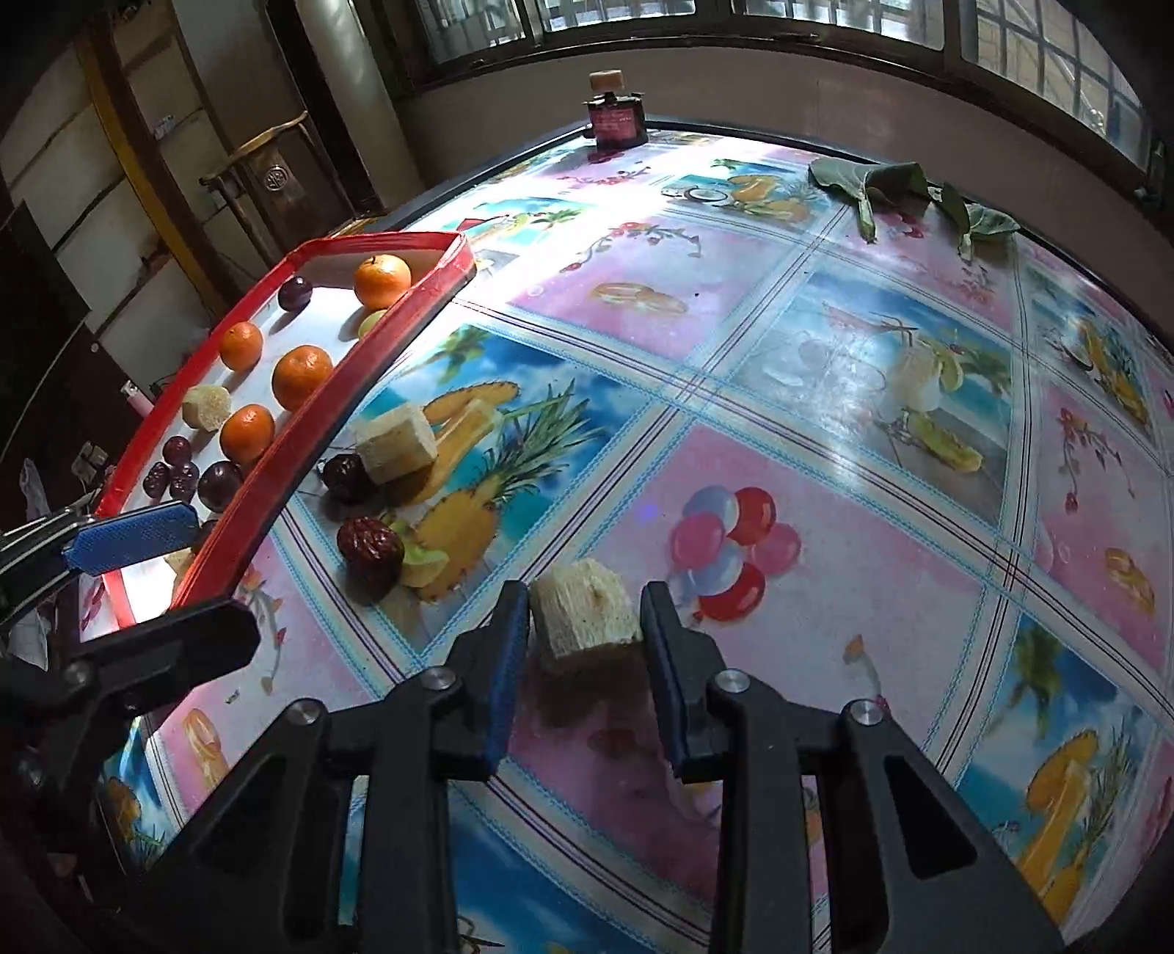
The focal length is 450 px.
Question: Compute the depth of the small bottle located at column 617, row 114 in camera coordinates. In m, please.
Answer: Estimated at 0.343 m.

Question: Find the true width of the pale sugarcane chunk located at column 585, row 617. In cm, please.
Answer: 2.5 cm

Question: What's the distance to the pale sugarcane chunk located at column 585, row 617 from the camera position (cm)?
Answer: About 10.6 cm.

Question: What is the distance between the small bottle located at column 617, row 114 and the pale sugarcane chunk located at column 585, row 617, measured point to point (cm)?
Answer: Close to 47.2 cm.

